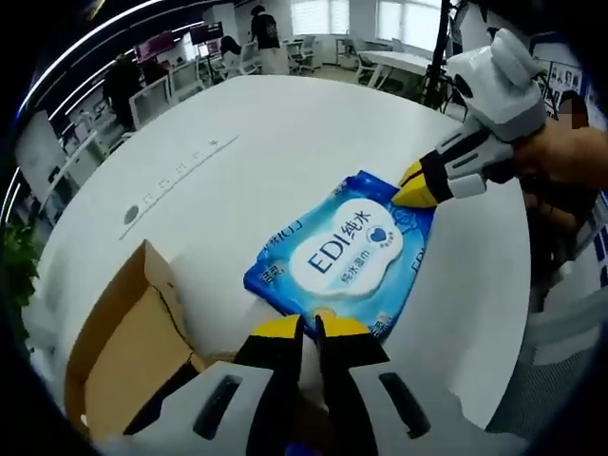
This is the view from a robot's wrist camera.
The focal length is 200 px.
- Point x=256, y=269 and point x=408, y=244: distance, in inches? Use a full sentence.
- The actual distance between point x=256, y=269 and point x=408, y=244 is close to 5.1 inches.
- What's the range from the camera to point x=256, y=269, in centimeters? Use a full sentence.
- Point x=256, y=269 lies at roughly 15.1 centimeters from the camera.
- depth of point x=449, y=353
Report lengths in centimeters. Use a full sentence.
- The distance between the lens and point x=449, y=353 is 12.9 centimeters.
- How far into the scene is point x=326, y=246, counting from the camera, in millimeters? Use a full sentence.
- Point x=326, y=246 sits 165 millimeters from the camera.
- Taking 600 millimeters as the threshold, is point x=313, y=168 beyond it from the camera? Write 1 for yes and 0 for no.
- 0
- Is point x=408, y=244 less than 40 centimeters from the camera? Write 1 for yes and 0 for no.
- 1
